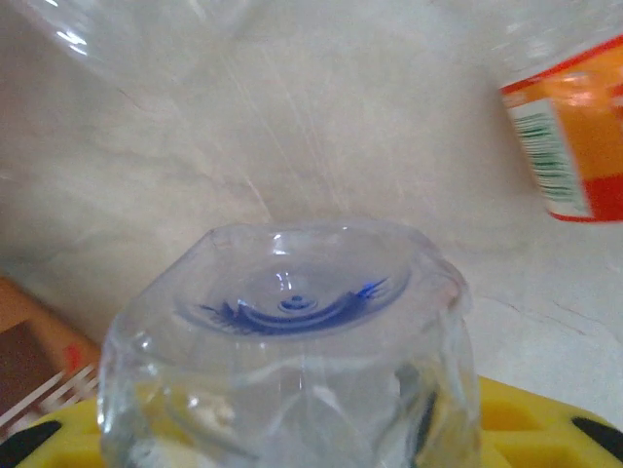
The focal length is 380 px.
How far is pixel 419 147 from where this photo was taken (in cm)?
12.4

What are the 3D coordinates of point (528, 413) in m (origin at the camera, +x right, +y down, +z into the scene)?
(0.037, 0.030, 0.063)

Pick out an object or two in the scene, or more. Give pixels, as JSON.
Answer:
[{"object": "clear bottle", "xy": [293, 341]}]

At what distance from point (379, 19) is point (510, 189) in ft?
0.23

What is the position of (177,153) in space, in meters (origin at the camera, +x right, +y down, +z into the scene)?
(-0.040, -0.026, 0.119)

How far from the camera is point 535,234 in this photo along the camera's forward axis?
13.4 centimetres

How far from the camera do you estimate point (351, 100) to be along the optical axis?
0.12 meters

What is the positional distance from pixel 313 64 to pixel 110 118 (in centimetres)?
6.4

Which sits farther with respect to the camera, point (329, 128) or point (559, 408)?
point (329, 128)

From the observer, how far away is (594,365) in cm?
14.9

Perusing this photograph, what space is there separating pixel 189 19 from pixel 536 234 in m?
0.13

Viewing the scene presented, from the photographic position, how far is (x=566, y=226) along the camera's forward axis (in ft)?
0.44

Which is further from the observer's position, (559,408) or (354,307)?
(354,307)

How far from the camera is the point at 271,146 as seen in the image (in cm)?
12.1

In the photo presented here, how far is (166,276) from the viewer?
0.13m

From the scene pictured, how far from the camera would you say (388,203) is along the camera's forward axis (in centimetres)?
12.7

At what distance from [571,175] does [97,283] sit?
5.70 inches

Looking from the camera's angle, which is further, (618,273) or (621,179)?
(618,273)
